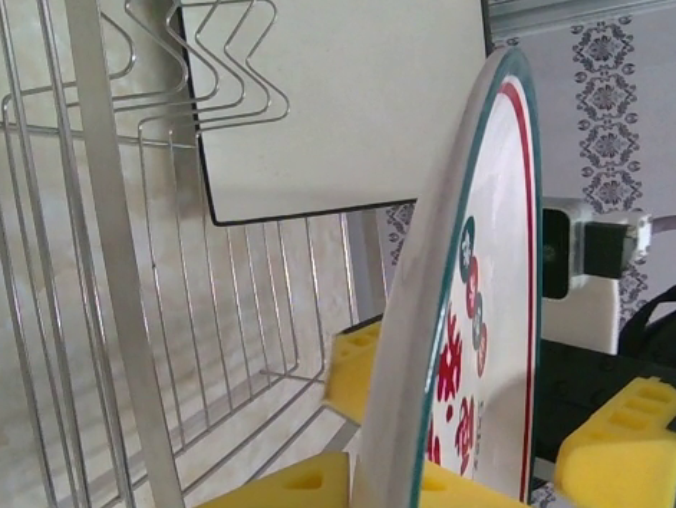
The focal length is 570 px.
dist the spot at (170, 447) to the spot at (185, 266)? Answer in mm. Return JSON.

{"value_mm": 224}

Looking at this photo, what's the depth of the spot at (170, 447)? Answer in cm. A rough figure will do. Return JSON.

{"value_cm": 21}

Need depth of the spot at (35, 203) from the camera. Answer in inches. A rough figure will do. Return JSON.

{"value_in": 11}

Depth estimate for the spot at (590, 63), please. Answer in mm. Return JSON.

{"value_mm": 703}

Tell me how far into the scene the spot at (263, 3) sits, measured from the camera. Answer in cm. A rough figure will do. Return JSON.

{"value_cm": 39}

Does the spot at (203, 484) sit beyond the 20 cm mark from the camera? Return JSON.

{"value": true}

